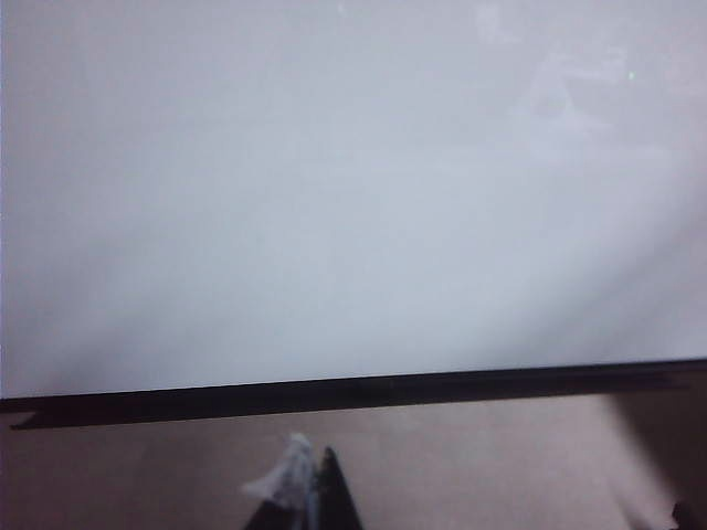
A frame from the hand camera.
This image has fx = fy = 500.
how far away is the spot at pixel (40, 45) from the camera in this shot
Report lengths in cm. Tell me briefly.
Estimated at 32.9 cm.

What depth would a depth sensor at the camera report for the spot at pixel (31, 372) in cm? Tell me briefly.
Depth: 44.4 cm.

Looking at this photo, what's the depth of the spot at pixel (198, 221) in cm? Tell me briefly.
39.0 cm from the camera.

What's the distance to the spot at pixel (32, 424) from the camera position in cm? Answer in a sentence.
Its depth is about 44.5 cm.

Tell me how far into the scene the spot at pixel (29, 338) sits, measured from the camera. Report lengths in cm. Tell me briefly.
Looks like 42.8 cm.

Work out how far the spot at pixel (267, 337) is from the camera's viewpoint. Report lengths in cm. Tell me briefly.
Depth: 44.4 cm.

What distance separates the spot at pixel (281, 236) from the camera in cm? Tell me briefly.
Around 40.2 cm.

